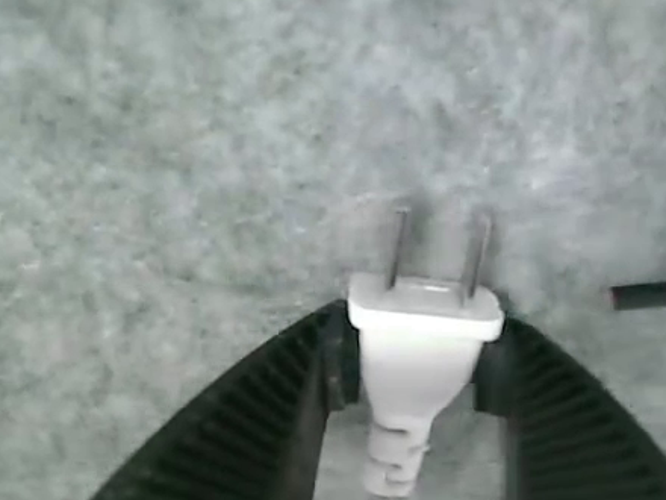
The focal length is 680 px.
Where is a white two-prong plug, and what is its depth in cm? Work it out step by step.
Location: (423, 328)
Endpoints: (360, 358), (482, 346)
Apparent size = √((482 − 360)² + (358 − 346)²) = 123 px
Real size ≈ 2.0 cm
Depth = focal length × real size ÷ apparent size = 680 × 2.0 ÷ 123 = 11.1 cm
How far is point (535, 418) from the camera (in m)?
0.10
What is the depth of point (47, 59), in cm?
9.7
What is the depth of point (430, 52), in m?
0.10
